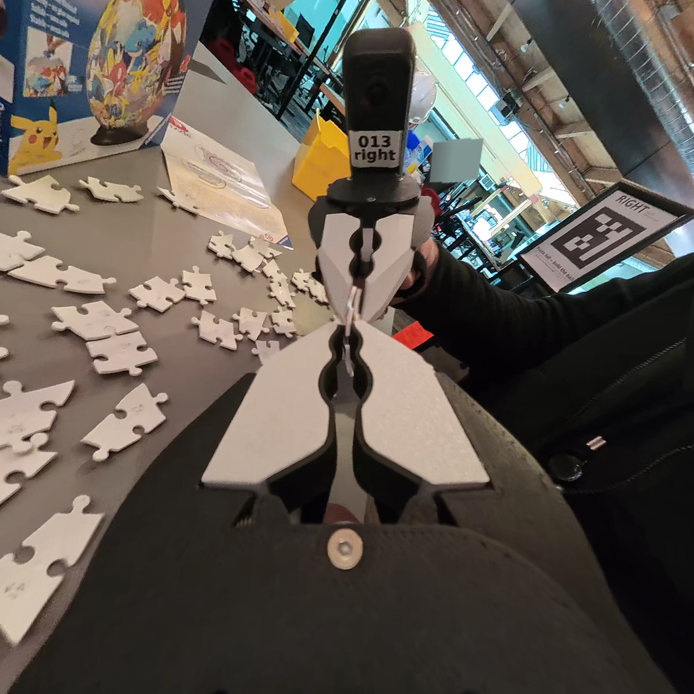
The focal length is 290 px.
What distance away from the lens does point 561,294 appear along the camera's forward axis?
40.4 cm

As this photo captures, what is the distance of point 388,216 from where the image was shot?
21.2 centimetres

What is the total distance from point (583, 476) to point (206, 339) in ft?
1.102

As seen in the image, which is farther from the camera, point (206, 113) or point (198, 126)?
point (206, 113)

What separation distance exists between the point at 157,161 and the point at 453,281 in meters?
0.349

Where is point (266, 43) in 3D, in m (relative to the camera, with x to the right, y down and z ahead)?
(-0.847, -3.208, 3.079)

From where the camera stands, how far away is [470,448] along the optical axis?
0.070 metres

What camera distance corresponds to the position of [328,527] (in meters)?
0.052

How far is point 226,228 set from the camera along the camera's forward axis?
32.8 centimetres

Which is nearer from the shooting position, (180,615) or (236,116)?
(180,615)

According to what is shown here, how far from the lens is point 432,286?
31.9 cm

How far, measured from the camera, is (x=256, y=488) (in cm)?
6.2

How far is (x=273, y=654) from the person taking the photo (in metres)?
0.039

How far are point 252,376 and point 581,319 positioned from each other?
0.430 meters

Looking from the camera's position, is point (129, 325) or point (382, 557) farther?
point (129, 325)

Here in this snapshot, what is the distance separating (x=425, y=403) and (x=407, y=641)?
5.1 cm

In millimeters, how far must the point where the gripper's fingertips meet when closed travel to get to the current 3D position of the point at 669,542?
264

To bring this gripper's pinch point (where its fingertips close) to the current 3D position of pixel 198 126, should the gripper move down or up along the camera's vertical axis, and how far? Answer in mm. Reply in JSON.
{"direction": "up", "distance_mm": 316}

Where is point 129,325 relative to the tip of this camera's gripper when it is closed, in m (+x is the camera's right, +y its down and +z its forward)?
(-0.139, -0.003, 0.044)

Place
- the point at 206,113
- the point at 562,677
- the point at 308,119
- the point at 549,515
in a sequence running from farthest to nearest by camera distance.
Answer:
the point at 308,119 > the point at 206,113 > the point at 549,515 > the point at 562,677

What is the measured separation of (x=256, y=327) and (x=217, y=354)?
1.97 inches

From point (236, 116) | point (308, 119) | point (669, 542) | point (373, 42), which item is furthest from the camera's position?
point (308, 119)

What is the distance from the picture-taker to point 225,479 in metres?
0.064

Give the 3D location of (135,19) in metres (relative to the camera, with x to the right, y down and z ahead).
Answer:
(-0.149, -0.230, 0.205)

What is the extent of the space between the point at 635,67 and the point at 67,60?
443.6 cm

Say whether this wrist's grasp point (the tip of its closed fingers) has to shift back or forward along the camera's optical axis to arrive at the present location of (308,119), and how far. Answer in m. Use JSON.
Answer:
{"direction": "forward", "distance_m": 4.091}

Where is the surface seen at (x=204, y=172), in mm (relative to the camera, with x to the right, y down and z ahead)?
(-179, -221, 367)
